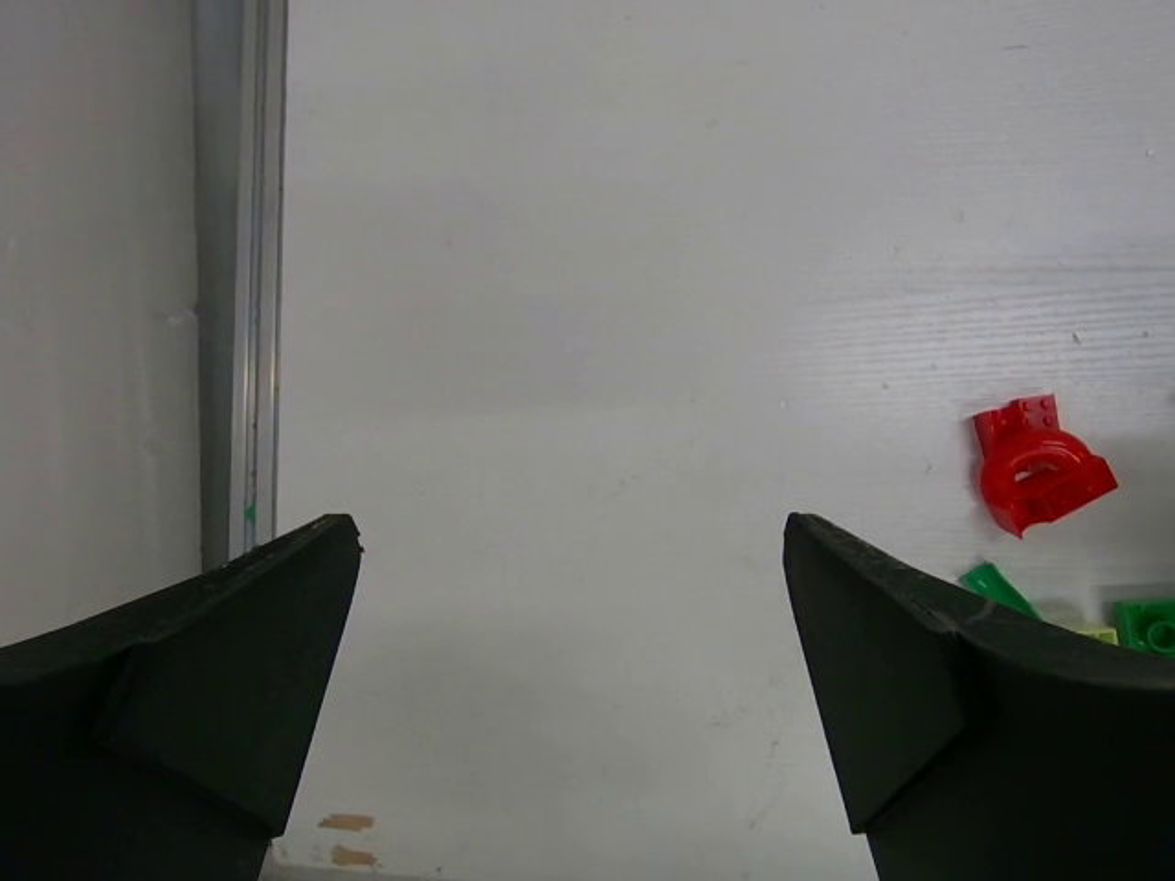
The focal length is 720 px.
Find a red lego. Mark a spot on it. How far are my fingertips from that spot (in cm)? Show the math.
Where the fingertips would meet: pixel (564, 529), depth ~ 14.9 cm
Red lego: pixel (1041, 476), depth ~ 32.4 cm
Ahead = object depth - fingertip depth = 32.4 - 14.9 = 17.5 cm
Right of the fingertips ~ 21.0 cm
Down from the fingertips ~ -0.5 cm
Straight-line distance = sqrt(ahead**2 + right**2 + down**2) = sqrt(17.5**2 + 21.0**2 + (-0.5)**2) = 27.3 cm
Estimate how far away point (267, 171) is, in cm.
42.1
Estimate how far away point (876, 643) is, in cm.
10.2
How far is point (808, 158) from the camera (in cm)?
36.5
